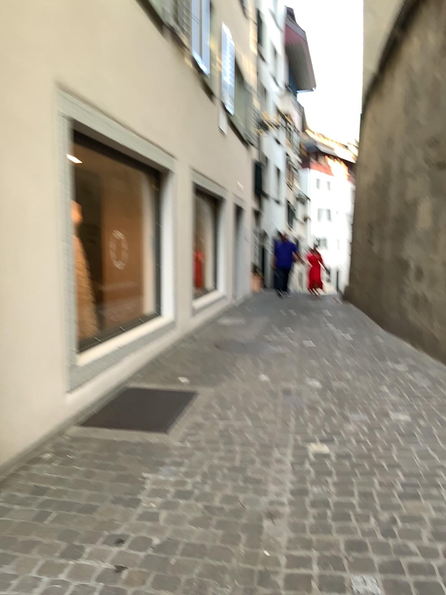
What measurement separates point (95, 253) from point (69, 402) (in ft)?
3.40

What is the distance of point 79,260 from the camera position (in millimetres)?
3303

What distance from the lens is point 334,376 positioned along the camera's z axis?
4.36 meters

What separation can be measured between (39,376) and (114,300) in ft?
3.57

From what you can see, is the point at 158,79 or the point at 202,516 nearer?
the point at 202,516

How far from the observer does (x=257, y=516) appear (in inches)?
89.7

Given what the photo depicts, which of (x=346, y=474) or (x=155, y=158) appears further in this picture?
(x=155, y=158)

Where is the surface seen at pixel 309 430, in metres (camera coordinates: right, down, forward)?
(0.58, 0.93, 3.33)

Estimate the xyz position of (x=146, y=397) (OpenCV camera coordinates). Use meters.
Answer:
(-0.60, 0.85, 3.94)

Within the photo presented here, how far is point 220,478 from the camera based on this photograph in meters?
2.65

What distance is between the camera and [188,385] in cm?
422

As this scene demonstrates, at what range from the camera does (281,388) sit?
4.16 m

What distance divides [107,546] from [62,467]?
32.9 inches

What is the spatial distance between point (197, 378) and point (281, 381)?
0.74 meters

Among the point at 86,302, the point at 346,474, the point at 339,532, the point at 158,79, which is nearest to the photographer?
the point at 339,532

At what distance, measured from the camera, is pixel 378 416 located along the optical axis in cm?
356

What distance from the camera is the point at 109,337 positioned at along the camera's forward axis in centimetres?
416

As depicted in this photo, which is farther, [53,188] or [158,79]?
[158,79]

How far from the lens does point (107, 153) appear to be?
3.94 meters

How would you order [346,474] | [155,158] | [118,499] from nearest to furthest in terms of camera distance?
[118,499] → [346,474] → [155,158]

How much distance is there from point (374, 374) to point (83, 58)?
3419mm

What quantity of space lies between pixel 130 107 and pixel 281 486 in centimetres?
309

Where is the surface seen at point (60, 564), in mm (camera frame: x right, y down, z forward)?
(-631, 1068, 1933)
